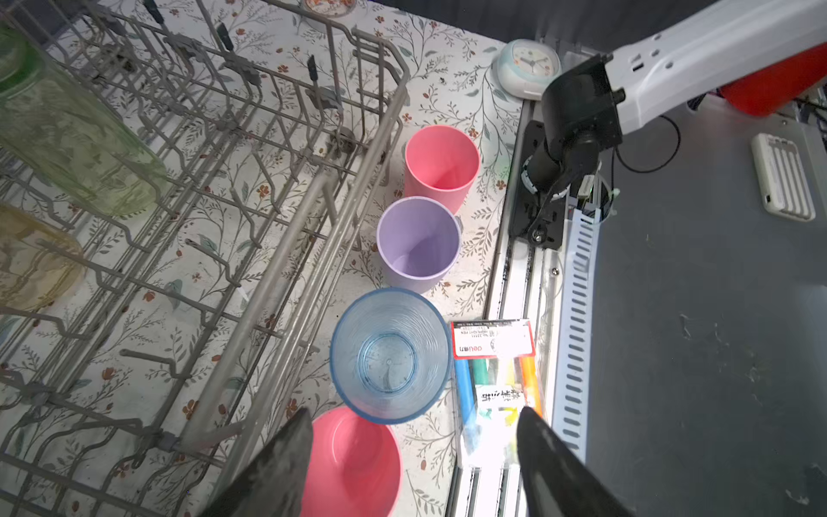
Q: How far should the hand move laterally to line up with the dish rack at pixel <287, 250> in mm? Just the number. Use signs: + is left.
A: 62
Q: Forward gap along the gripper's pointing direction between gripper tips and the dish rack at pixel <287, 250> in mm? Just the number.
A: 70
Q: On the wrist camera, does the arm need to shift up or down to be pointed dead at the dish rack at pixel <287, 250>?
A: up
